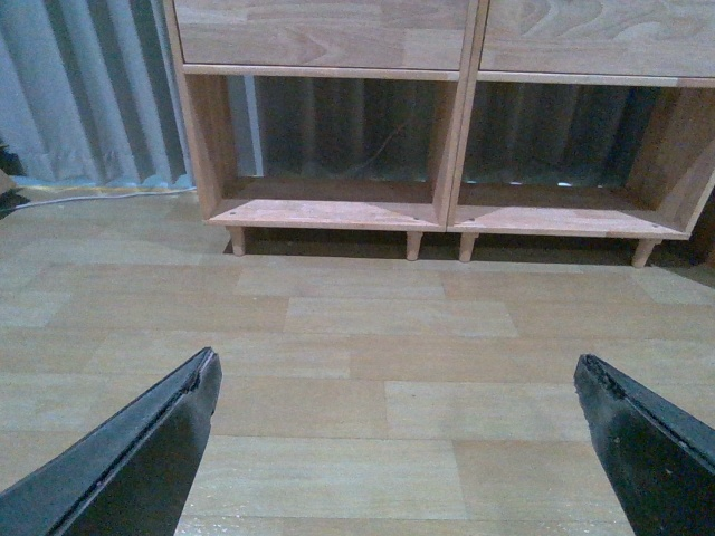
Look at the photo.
the depth at the spot at pixel x=491, y=500? (Unit: millimetres) Digits only.
Answer:
618
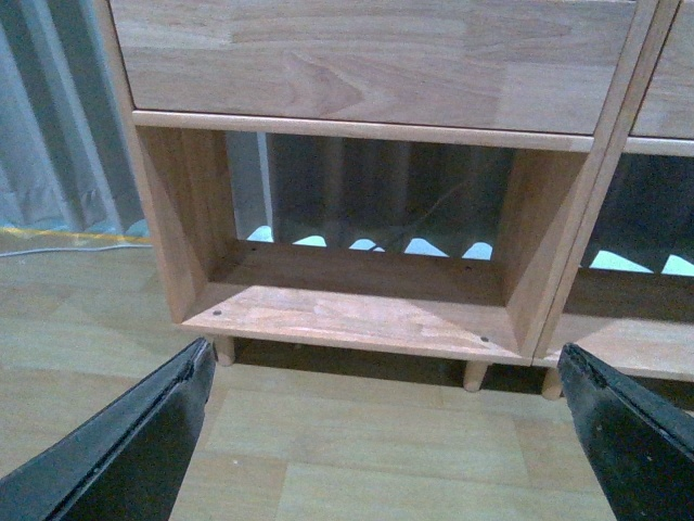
the depth at the wood floor near x=358, y=456? (Unit: millimetres) Digits only.
Answer:
660
